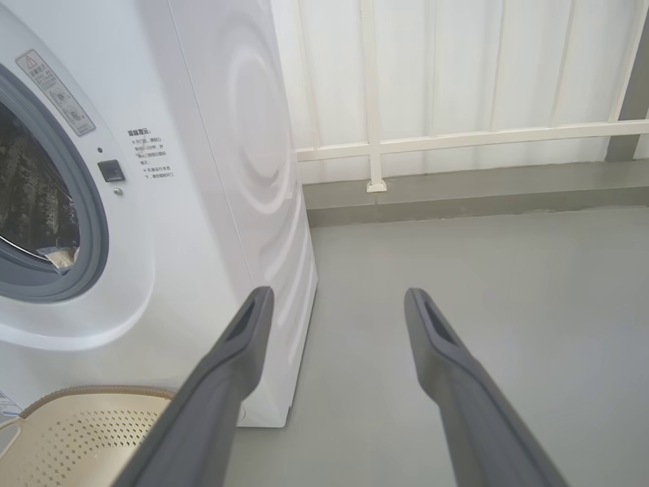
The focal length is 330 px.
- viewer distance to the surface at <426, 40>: 1.091 m.
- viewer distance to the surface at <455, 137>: 1.192 m.
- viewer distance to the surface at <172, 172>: 0.330 m.
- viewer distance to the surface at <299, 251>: 0.730 m.
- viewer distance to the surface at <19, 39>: 0.302 m.
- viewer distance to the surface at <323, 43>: 1.121 m.
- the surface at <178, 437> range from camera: 0.058 m.
